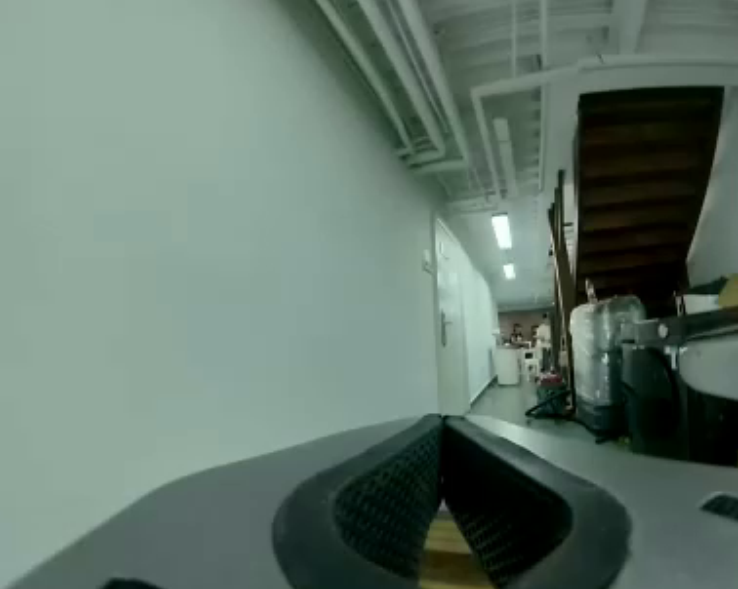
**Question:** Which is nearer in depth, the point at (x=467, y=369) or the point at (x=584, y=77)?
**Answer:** The point at (x=584, y=77)

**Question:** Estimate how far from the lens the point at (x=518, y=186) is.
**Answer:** 2.72 m

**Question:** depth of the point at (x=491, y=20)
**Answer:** 1.17 m

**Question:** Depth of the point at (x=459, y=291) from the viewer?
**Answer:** 3.35 m

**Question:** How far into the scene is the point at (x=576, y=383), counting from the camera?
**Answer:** 2.10 m

